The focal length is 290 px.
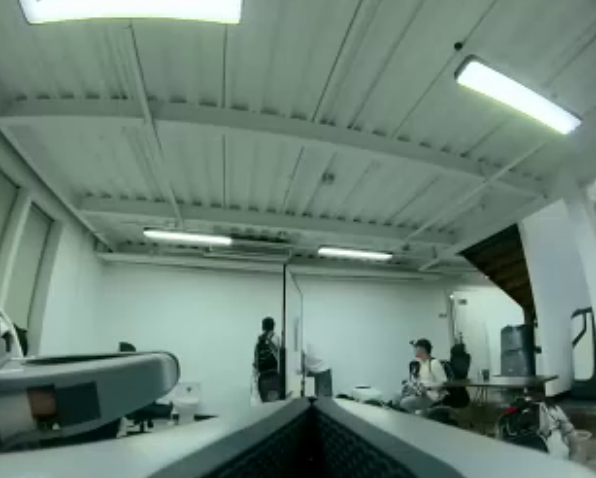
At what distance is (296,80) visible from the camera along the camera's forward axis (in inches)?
77.15

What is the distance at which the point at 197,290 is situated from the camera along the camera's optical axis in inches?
182.95

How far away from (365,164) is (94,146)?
268.9 cm

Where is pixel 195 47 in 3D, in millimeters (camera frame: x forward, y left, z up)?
(1687, 675, 1236)

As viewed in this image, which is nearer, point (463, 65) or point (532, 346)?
point (463, 65)

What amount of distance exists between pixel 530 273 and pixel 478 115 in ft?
7.261

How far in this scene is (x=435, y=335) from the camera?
5.042 m

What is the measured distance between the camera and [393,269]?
16.972 feet

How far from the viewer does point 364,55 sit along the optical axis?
172.5 centimetres

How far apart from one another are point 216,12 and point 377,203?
2813 mm

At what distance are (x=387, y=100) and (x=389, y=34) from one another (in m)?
0.562

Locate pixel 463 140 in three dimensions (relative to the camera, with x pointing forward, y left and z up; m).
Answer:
(2.410, -1.507, 0.926)

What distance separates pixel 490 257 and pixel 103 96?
5.447 m

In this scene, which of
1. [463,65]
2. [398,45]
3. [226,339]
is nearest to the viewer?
[463,65]

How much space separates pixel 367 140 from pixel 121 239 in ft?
14.296

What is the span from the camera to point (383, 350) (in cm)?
484.6

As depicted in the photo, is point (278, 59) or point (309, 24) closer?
point (309, 24)

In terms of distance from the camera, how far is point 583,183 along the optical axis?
2.368 metres

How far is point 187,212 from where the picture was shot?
3.616m

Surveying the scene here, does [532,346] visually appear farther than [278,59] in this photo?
Yes

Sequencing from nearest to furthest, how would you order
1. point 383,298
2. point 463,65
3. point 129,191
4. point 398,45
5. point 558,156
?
point 463,65 < point 398,45 < point 558,156 < point 129,191 < point 383,298

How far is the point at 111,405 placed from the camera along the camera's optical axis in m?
0.117

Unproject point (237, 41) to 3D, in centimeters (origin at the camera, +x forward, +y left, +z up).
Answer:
(166.5, 39.1, 124.3)
